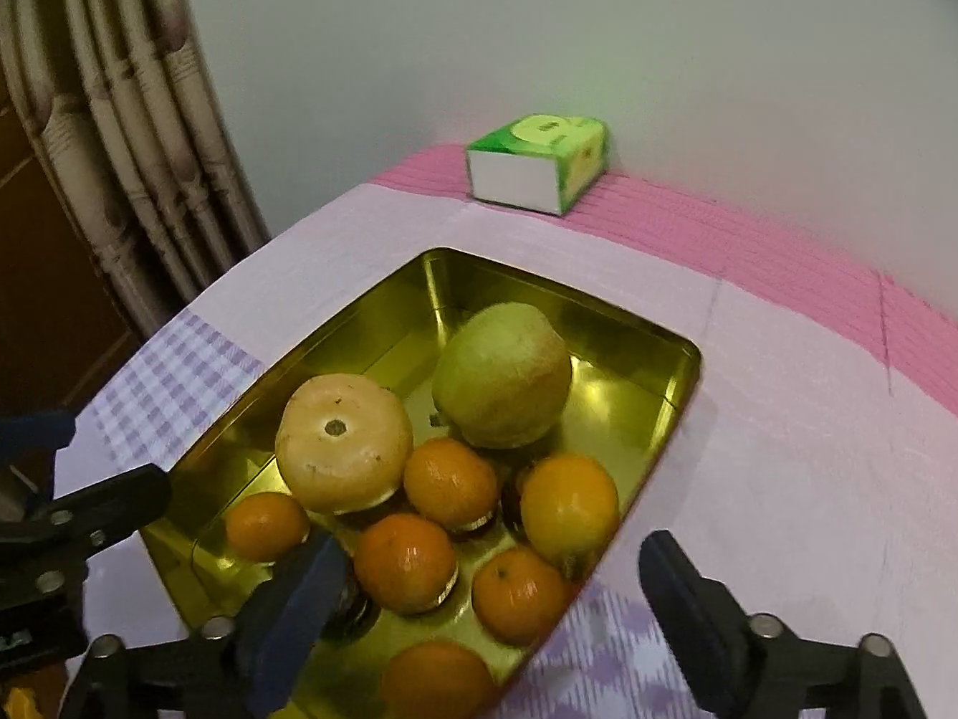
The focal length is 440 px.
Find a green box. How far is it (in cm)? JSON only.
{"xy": [538, 162], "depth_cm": 33.0}
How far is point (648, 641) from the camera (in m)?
0.16
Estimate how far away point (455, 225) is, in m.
0.37
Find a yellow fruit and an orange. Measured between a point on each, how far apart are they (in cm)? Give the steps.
Yellow fruit: at (570, 505), depth ≈ 14.7 cm
Orange: at (519, 593), depth ≈ 14.9 cm
Gap across the image ≈ 3.7 cm
Depth gap = 14.9 - 14.7 = 0.2 cm
Distance = √(gap across the image² + depth gap²) = √(3.7² + 0.2²) = 3.7 cm
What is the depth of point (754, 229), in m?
0.34
